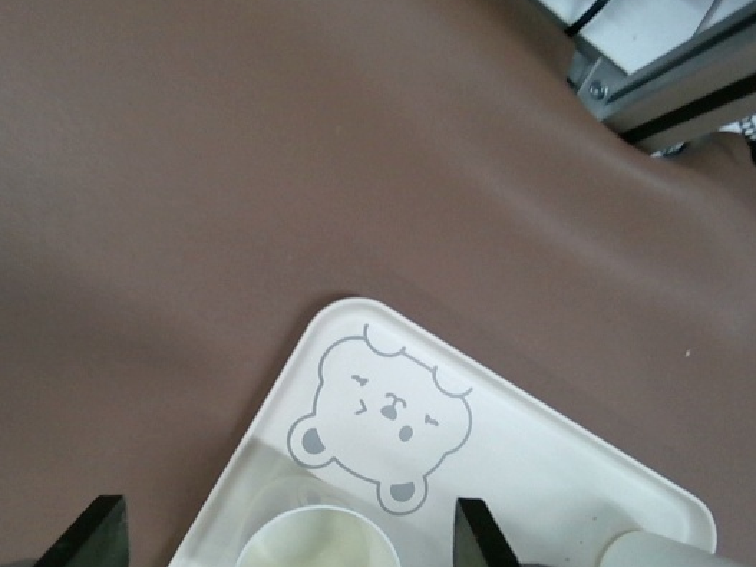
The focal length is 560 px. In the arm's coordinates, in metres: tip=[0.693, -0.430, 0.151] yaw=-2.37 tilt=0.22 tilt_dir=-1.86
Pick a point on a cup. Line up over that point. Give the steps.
Cup: pixel (644, 566)
Where the gripper would land: (257, 432)
Error right in the image: about 0.228 m
Error up in the image: about -0.087 m
Image right, in the arm's axes = (cos(yaw), sin(yaw)) = (cos(-2.37), sin(-2.37)) = (-0.717, -0.697)
Image up, in the arm's axes = (-sin(yaw), cos(yaw)) = (0.697, -0.717)
Move = error right * image right + error up * image up = 0.228 * (-0.717, -0.697) + (-0.087) * (0.697, -0.717) = (-0.224, -0.097) m
New position = tip + move = (0.693, -0.430) + (-0.224, -0.097) = (0.469, -0.527) m
Distance to move = sqrt((-0.224)^2 + (-0.097)^2) = 0.244 m
Already lined up (within 0.02 m)? 0.244 >= 0.02, so no
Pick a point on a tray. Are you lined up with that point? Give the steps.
Tray: pixel (376, 412)
Where the gripper would land: (257, 432)
Error right in the image: about 0.071 m
Error up in the image: about 0.008 m
Image right, in the arm's axes = (cos(yaw), sin(yaw)) = (cos(-2.37), sin(-2.37)) = (-0.717, -0.697)
Image up, in the arm's axes = (-sin(yaw), cos(yaw)) = (0.697, -0.717)
Move = error right * image right + error up * image up = 0.071 * (-0.717, -0.697) + 0.008 * (0.697, -0.717) = (-0.045, -0.055) m
New position = tip + move = (0.693, -0.430) + (-0.045, -0.055) = (0.648, -0.485) m
Distance to move = sqrt((-0.045)^2 + (-0.055)^2) = 0.071 m
Lined up (within 0.02 m)? 0.071 >= 0.02, so no
